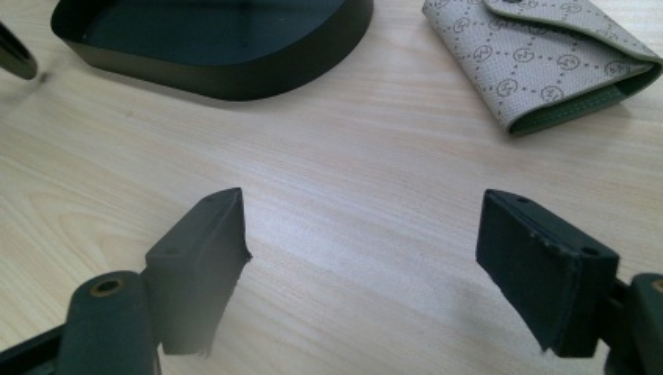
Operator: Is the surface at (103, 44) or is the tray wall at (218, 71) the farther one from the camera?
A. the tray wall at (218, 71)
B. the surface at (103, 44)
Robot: B
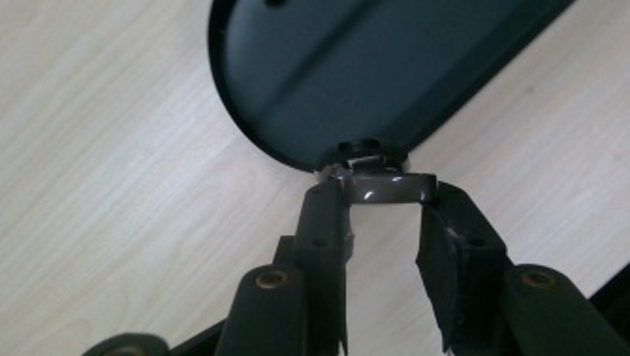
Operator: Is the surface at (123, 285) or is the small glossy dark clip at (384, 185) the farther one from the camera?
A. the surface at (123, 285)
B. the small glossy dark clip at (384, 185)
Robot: A
